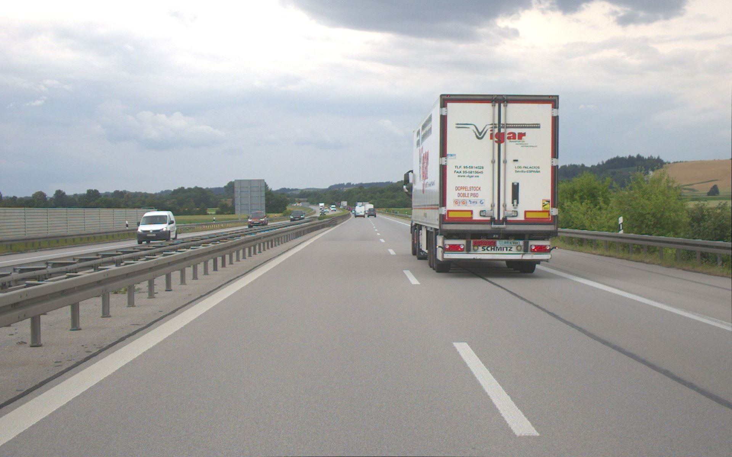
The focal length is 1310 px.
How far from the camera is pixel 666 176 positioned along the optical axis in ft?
157

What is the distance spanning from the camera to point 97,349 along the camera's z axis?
13.9m

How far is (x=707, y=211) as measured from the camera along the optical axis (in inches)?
1607

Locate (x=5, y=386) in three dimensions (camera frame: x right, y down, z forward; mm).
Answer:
(-3014, 1364, 11011)

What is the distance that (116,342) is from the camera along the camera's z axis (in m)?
14.6

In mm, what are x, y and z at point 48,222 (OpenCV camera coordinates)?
(-17594, -68, 73001)

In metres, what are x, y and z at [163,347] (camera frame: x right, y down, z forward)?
(-2.17, 1.32, 14.12)

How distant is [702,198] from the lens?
48030 mm

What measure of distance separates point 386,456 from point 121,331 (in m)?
8.34

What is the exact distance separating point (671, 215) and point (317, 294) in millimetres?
27962

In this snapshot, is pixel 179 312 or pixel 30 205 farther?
pixel 30 205

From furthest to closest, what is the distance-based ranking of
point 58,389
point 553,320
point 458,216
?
point 458,216
point 553,320
point 58,389

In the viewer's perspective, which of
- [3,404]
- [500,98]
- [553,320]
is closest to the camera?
[3,404]

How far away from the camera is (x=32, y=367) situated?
12.4m

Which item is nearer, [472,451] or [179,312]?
[472,451]

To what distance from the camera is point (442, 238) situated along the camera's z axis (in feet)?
110

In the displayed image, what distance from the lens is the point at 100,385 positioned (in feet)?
36.3

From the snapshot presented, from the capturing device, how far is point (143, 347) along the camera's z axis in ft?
46.1

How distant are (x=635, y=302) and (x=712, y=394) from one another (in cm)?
1055

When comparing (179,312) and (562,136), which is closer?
(179,312)

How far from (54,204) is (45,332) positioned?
59915mm

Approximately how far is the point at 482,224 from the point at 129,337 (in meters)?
13.5

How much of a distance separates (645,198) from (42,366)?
1538 inches
